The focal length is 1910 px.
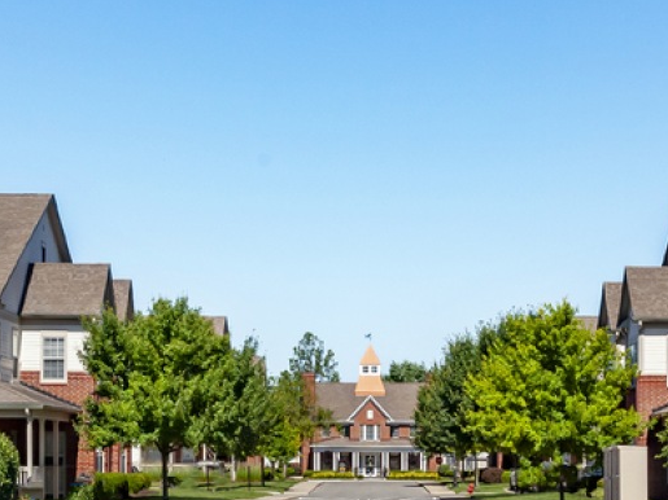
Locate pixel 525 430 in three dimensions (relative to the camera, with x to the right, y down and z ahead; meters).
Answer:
(5.37, 5.05, 53.26)

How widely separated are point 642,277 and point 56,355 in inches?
831

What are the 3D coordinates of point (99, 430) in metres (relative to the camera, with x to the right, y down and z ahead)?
(-6.56, 5.05, 53.58)

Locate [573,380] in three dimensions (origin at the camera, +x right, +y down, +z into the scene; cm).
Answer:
(683, 370, 5414)

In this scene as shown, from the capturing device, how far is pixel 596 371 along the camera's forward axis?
54.3 metres

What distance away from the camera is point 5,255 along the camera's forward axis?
6528 cm

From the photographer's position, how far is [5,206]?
68689 mm

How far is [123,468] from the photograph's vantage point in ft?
238

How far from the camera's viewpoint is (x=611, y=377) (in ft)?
179

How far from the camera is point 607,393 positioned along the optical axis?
54.2m

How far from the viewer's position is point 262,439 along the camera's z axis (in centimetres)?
7655

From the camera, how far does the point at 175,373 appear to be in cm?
5375

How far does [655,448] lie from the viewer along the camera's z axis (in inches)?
2468
